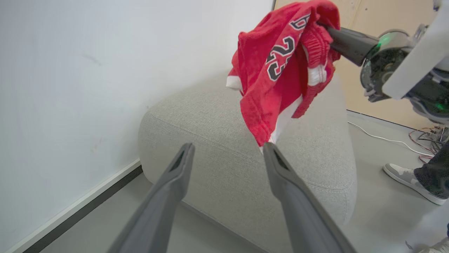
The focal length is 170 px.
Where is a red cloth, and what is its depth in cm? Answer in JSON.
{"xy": [287, 32], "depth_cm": 16.1}
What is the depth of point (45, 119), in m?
0.36
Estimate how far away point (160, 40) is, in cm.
56.6
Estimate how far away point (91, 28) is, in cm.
38.3
